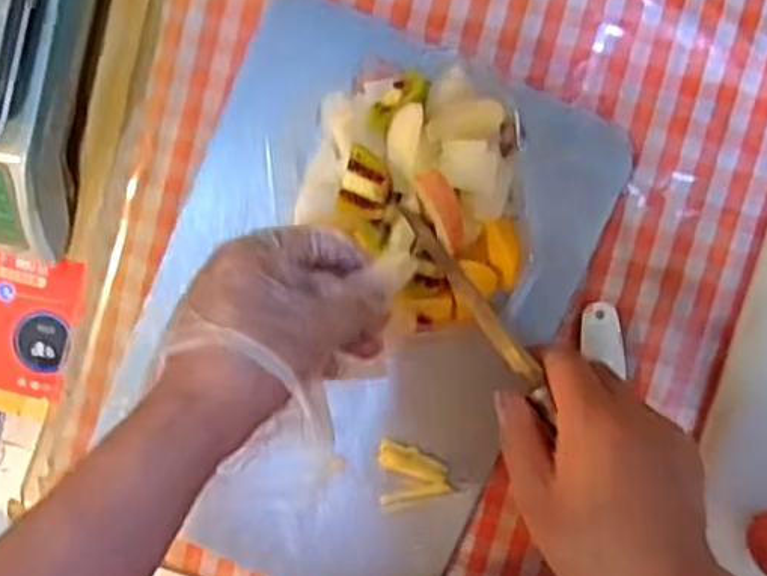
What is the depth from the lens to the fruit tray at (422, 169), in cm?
52.1
